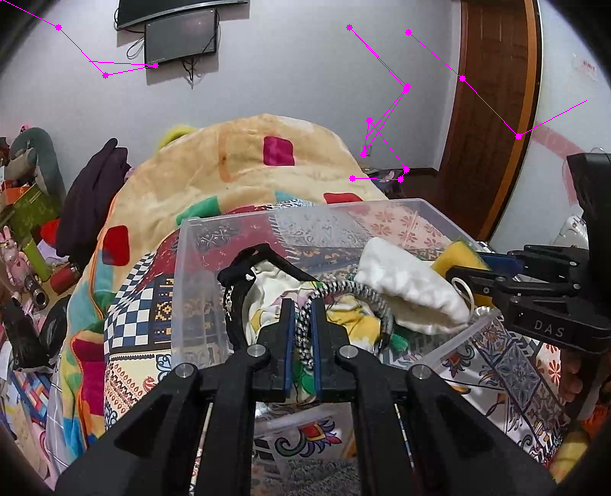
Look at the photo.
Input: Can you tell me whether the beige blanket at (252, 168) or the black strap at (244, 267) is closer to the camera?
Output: The black strap.
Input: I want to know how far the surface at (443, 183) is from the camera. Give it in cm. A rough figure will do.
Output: Approx. 193 cm.
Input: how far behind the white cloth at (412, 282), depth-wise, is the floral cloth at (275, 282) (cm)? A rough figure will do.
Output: Approx. 5 cm.
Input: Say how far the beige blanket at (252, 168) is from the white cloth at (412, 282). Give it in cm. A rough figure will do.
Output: Approx. 50 cm.
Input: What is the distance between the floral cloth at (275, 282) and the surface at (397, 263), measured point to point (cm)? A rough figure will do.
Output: Approx. 10 cm.
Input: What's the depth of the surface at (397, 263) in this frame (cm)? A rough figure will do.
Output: Approx. 16 cm.
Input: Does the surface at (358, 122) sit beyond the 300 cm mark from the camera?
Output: No.
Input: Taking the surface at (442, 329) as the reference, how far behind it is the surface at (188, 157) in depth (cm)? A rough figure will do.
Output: Approx. 38 cm.
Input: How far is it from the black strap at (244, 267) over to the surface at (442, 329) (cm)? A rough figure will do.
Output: Approx. 16 cm.
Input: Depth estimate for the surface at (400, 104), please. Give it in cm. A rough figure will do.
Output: Approx. 147 cm.
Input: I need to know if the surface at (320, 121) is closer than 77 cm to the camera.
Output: No.
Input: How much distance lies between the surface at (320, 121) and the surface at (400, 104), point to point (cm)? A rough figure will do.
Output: Approx. 71 cm.
